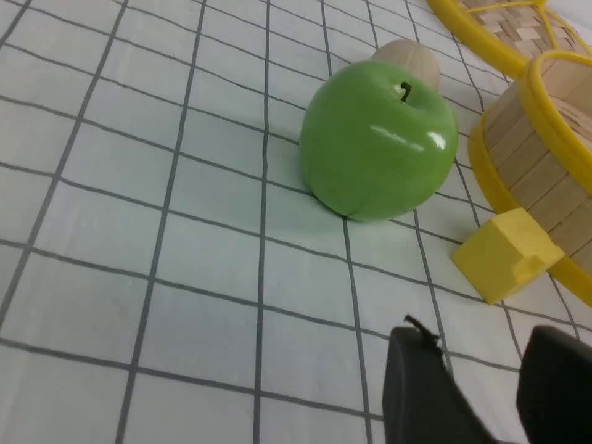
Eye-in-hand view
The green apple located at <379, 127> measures 8cm across.
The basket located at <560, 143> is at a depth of 33cm.
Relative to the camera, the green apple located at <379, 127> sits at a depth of 26cm.
